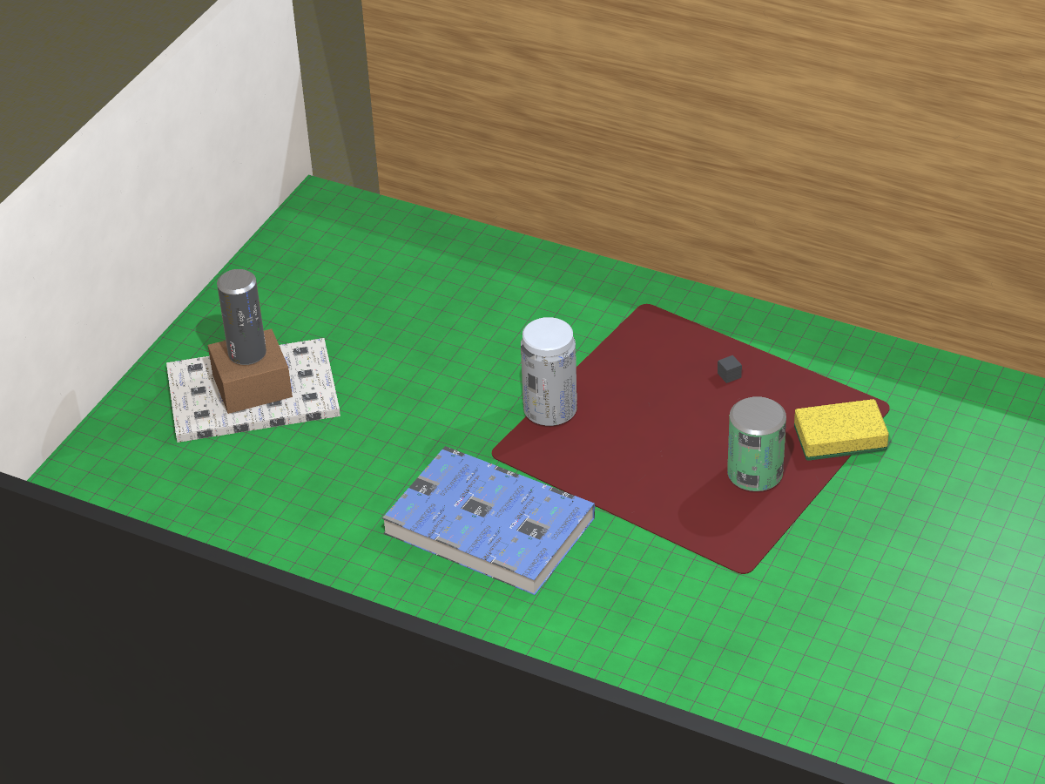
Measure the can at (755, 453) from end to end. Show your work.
Actual span ~ 12.6 cm
Edge pixels: (754, 491), (758, 397)
Apparent span = sqrt((758 - 754)**2 + (491 - 397)**2) = 94 px
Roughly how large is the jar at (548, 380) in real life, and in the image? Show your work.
Actual span ~ 15.2 cm
Edge pixels: (546, 317), (550, 425)
Apparent span = sqrt((550 - 546)**2 + (425 - 317)**2) = 108 px
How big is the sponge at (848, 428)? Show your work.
Actual span ~ 11.9 cm
Edge pixels: (798, 435), (884, 424)
Apparent span = sqrt((884 - 798)**2 + (435 - 424)**2) = 87 px
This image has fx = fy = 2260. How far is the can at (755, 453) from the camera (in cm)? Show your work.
Distance from the camera = focal length * actual span / apparent span = 2260 * 12.6 / 94 = 302.9 cm
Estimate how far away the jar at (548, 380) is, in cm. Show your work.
Distance from the camera = focal length * actual span / apparent span = 2260 * 15.2 / 108 = 318.1 cm
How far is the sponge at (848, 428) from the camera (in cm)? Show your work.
Distance from the camera = focal length * actual span / apparent span = 2260 * 11.9 / 87 = 309.1 cm
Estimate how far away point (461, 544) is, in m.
2.909
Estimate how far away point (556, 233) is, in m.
3.738
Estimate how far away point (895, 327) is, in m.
3.534
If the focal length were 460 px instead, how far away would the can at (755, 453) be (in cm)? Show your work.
Distance from the camera = focal length * actual span / apparent span = 460 * 12.6 / 94 = 61.7 cm
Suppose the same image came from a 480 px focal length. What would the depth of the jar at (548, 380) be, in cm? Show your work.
Distance from the camera = focal length * actual span / apparent span = 480 * 15.2 / 108 = 67.6 cm
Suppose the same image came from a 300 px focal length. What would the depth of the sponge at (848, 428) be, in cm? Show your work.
Distance from the camera = focal length * actual span / apparent span = 300 * 11.9 / 87 = 41.0 cm
